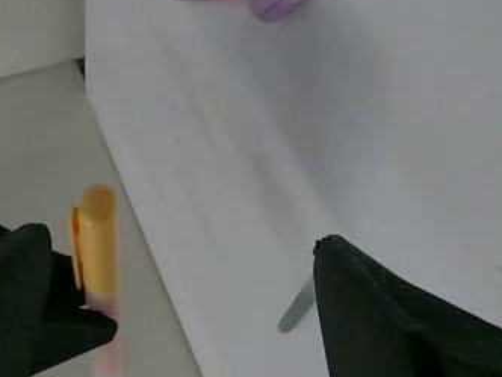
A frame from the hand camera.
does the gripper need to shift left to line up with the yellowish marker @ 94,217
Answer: yes
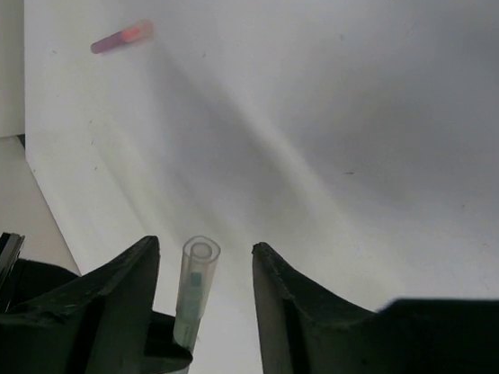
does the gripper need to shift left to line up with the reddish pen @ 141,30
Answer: yes
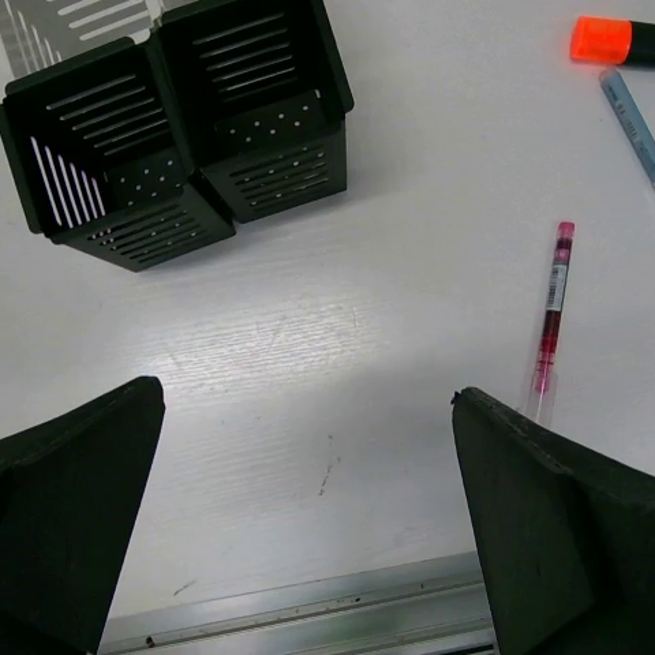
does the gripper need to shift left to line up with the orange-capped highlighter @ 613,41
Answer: no
